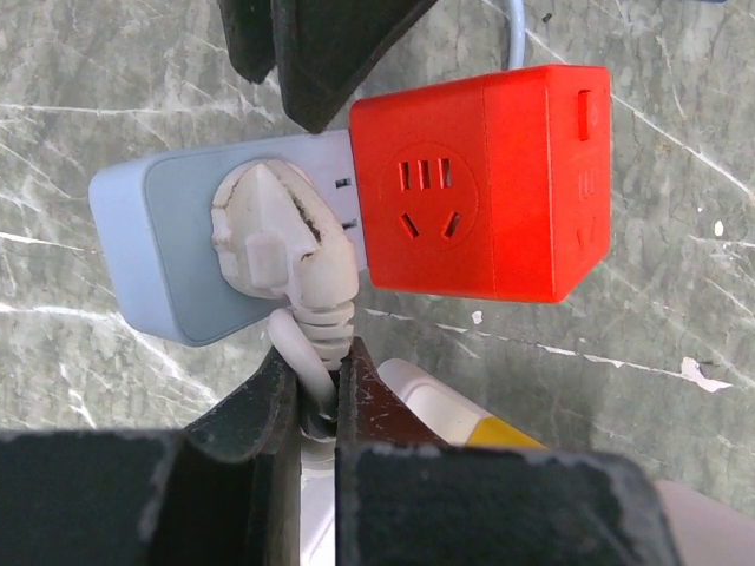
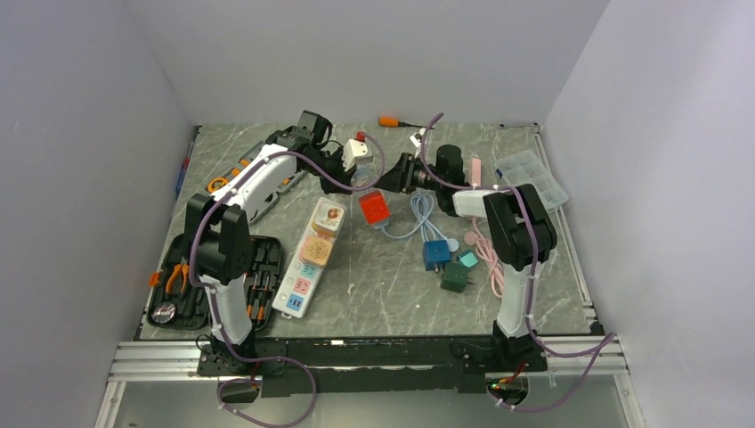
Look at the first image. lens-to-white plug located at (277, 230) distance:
113 millimeters
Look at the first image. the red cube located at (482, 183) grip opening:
70 millimeters
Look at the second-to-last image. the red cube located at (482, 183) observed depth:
126 millimeters
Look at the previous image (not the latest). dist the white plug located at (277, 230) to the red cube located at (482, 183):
53 millimeters
